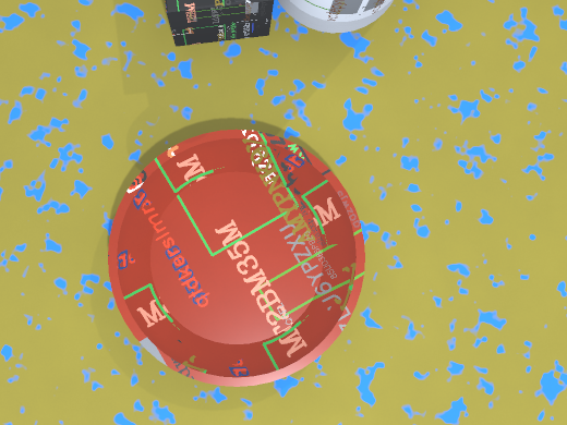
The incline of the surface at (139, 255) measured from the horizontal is 48 degrees.
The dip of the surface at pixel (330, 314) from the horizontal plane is 51 degrees.
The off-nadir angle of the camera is 7 degrees.
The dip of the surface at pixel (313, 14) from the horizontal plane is 90 degrees.
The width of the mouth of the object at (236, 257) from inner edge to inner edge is 11.3 cm.
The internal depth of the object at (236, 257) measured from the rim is 1.6 cm.
